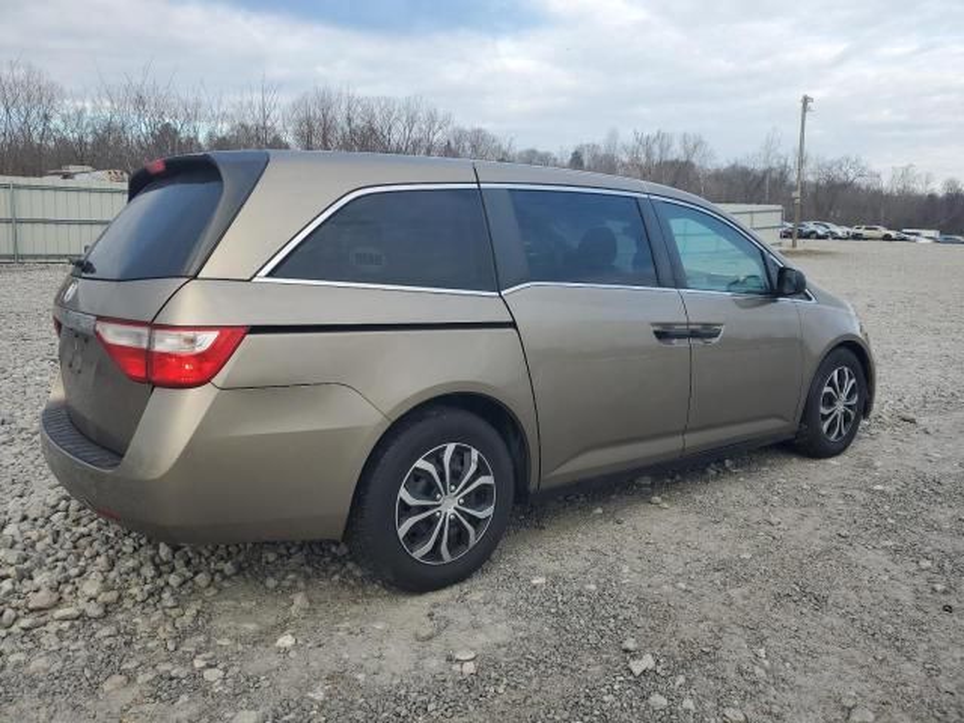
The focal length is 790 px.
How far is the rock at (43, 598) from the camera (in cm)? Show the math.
Endpoints: (27, 601), (59, 597)
Physical size: about 12.6 cm
Apparent size = sqrt((59 - 27)^2 + (601 - 597)^2) = 32 px
Distance = focal length * physical size / apparent size = 790 * 12.6 / 32 = 311.1 cm
